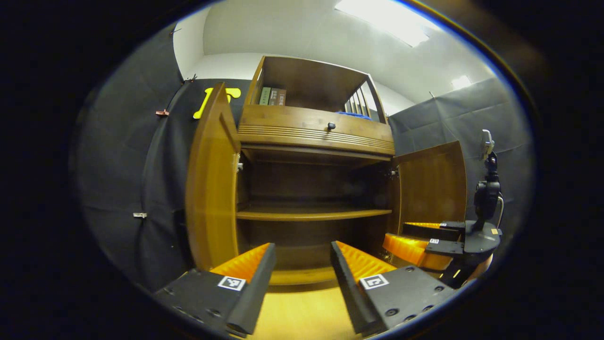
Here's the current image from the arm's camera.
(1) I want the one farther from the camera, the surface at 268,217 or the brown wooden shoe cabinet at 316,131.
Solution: the brown wooden shoe cabinet at 316,131
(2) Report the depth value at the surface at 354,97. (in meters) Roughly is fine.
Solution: 0.90 meters
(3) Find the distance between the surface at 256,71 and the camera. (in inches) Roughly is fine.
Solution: 20 inches
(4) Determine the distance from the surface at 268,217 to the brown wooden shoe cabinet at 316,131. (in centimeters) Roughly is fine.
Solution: 32 centimeters
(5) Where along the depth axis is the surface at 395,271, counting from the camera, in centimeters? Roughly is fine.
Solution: 6 centimeters
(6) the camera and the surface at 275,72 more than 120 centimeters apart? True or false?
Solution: false
